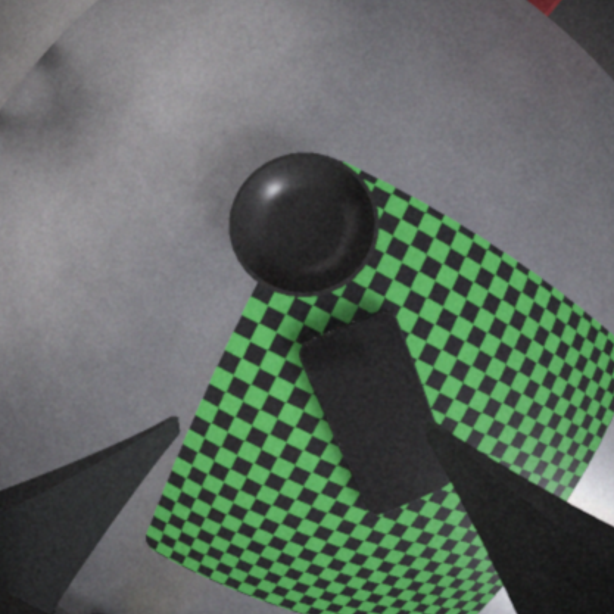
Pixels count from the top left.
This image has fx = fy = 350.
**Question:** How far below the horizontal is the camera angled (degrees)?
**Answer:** Approx. 88 deg.

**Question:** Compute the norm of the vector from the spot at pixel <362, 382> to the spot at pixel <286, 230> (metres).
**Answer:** Approx. 0.11 m.

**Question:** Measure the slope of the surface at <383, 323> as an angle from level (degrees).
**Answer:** Approx. 0 deg.

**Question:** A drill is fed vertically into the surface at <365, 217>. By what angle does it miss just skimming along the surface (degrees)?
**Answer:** Approx. 33 deg.

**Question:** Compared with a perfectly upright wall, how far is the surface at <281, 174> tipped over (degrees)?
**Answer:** Approx. 36 deg.

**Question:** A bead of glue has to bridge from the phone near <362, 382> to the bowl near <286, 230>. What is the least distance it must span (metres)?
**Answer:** Approx. 0.03 m.

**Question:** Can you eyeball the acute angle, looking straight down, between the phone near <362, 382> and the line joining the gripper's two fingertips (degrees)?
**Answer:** Approx. 67 deg.

